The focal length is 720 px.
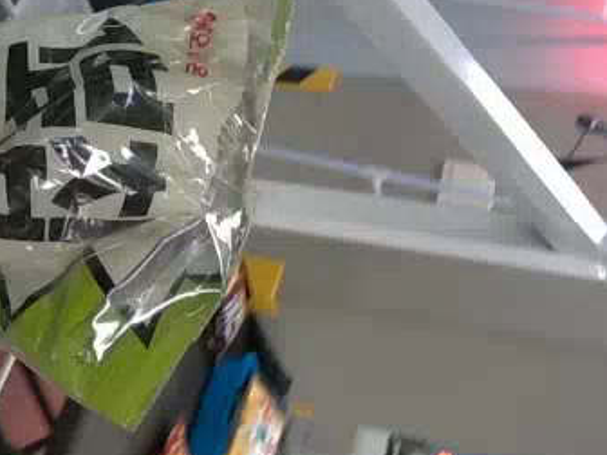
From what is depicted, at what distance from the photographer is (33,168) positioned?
0.173m

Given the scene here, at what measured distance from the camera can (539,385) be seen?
163.4 centimetres

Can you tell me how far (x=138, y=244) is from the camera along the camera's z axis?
0.600ft

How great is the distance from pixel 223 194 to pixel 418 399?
5.614 ft

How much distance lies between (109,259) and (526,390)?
1.611m

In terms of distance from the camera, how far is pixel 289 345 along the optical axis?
1778 millimetres

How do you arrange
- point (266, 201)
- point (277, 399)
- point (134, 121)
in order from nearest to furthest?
point (134, 121), point (266, 201), point (277, 399)

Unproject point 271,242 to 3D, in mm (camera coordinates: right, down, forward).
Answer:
(-75, 34, 1626)

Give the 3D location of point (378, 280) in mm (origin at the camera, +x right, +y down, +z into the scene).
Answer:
(155, 112, 1565)

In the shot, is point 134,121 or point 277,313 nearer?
point 134,121

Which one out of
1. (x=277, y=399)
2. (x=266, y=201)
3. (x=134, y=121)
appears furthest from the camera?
(x=277, y=399)

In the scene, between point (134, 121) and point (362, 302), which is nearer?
point (134, 121)

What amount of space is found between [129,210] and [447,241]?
0.146 meters

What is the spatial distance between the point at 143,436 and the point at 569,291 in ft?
2.881

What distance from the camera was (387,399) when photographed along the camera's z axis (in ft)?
6.130

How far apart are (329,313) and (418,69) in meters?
1.439

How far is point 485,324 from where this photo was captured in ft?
4.958

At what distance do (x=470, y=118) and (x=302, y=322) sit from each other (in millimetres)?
1484

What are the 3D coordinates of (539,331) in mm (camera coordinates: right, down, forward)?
(458, 203, 1487)

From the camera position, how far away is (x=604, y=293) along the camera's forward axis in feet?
4.849

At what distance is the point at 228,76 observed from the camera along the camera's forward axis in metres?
0.203

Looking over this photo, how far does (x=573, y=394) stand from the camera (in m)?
1.624
